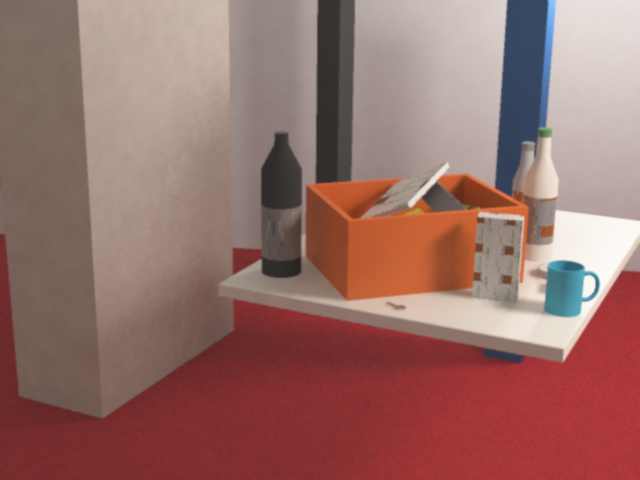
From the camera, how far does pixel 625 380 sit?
11.582 feet

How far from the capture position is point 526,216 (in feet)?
7.103

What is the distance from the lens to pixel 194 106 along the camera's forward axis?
3435 millimetres

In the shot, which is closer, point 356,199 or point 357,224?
point 357,224

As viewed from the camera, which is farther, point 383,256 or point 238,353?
point 238,353

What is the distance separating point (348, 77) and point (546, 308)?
219.0 cm

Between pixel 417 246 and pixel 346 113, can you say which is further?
pixel 346 113

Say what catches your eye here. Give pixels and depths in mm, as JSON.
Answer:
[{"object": "book", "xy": [406, 192], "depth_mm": 2203}]

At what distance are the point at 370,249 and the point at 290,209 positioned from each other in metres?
0.212

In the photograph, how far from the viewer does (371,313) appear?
2041mm

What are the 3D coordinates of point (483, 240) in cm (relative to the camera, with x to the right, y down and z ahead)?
(33.1, 0.1, 207.9)

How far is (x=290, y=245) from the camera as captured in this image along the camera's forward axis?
220.6cm

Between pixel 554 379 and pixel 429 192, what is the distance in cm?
155.4

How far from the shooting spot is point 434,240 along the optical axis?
2116 millimetres

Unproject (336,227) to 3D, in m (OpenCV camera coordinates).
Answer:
(0.034, -0.026, 2.126)

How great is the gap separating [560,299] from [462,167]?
2.619 metres

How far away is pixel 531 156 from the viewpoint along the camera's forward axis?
247.5 centimetres

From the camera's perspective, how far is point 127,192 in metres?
3.165
